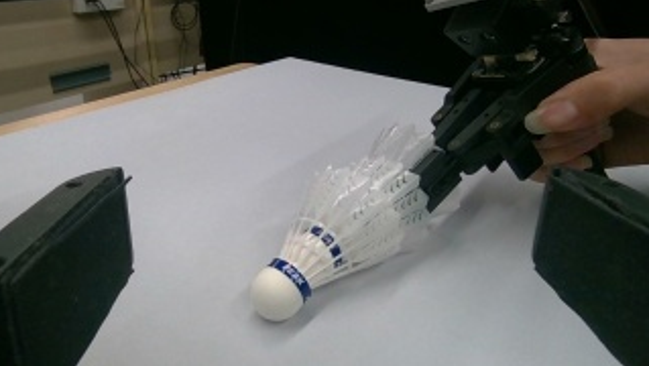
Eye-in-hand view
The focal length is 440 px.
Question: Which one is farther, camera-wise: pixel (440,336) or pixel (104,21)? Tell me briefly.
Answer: Farther: pixel (104,21)

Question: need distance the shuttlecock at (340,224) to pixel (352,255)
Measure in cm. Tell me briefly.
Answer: approx 1.7 cm

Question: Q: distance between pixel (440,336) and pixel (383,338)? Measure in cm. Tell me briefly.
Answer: Somewhere around 2.7 cm.

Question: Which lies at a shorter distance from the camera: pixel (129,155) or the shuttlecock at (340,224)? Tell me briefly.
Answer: The closer one is the shuttlecock at (340,224).

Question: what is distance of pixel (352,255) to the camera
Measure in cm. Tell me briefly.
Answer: About 23.7 cm.

